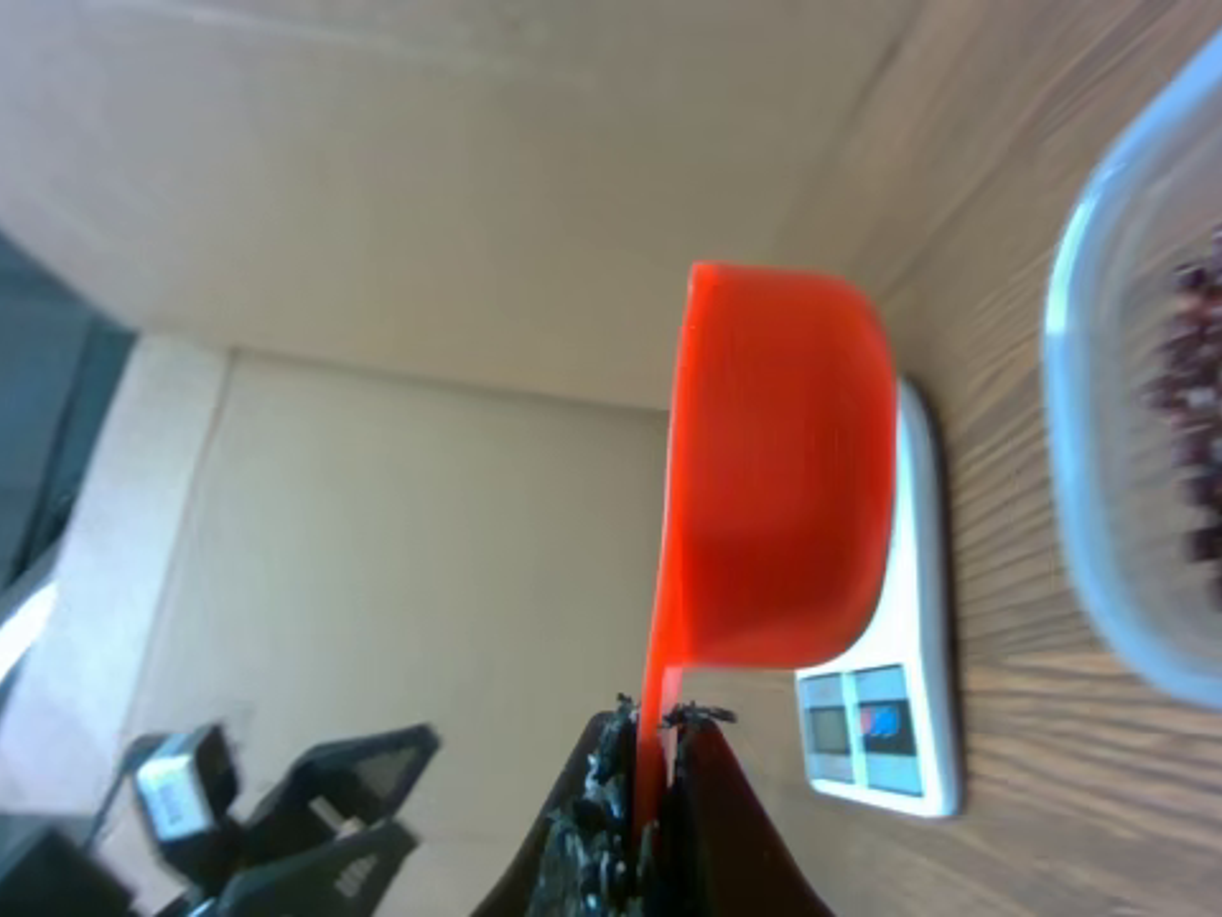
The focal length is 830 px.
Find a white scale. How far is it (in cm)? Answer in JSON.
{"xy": [877, 696], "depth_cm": 38.5}
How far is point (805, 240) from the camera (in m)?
0.653
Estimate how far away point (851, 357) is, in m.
0.108
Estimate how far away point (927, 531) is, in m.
0.369
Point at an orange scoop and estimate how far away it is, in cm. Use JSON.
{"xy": [775, 543], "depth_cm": 10.4}
